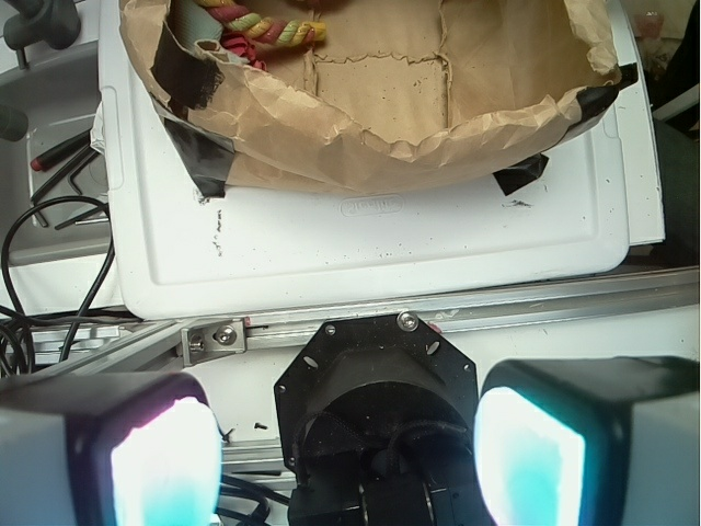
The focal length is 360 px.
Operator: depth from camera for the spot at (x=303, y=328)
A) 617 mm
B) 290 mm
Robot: B
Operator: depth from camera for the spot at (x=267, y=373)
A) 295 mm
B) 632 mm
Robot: A
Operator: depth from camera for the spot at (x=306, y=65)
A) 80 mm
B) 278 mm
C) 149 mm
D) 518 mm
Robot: B
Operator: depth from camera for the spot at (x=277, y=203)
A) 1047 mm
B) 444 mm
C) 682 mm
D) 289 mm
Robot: D
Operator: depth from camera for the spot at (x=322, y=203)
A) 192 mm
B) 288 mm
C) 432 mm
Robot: B
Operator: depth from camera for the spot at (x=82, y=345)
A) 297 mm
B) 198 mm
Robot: A
